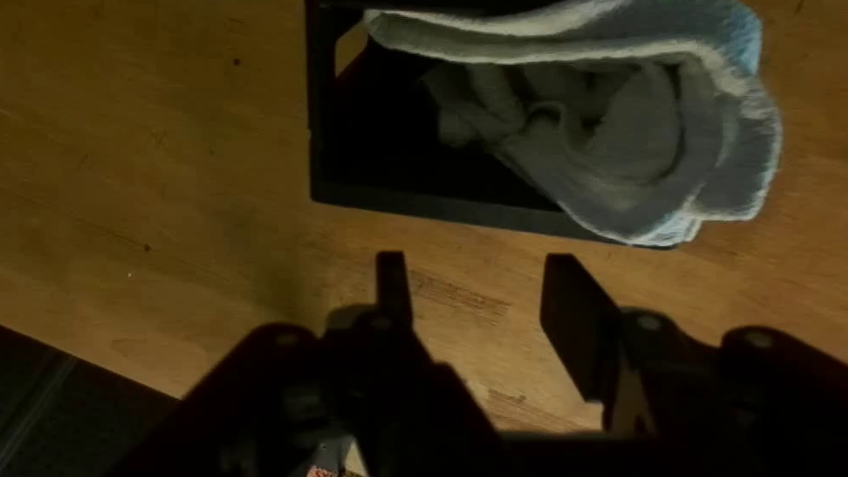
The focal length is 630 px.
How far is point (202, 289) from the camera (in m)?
0.47
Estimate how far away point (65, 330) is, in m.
0.54
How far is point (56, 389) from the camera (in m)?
1.02
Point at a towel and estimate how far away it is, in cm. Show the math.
Location: (628, 152)
Edge pixels: (565, 0), (588, 229)
Span in the image = sqrt((588 - 565)**2 + (229 - 0)**2) = 230 px
Real span ~ 7.2 cm
Distance = focal length * real span / span in the image = 630 * 7.2 / 230 = 19.7 cm
